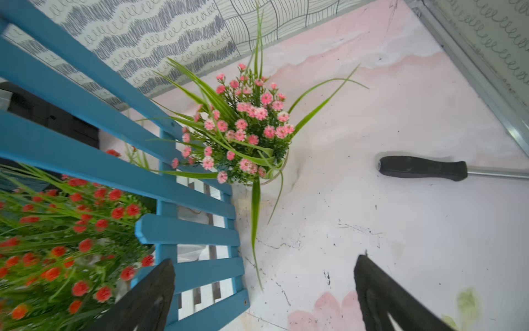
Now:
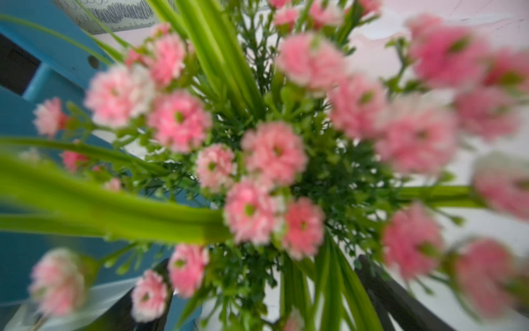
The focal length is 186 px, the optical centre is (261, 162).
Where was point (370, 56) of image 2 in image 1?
[297, 75]
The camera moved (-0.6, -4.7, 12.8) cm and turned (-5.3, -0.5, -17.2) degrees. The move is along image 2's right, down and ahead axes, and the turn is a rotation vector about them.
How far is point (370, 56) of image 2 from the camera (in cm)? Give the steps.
Match in image 1: (297, 75)
Lens distortion: small, but non-square pixels can throw off triangulation
Depth by eye ≈ 21.7 cm
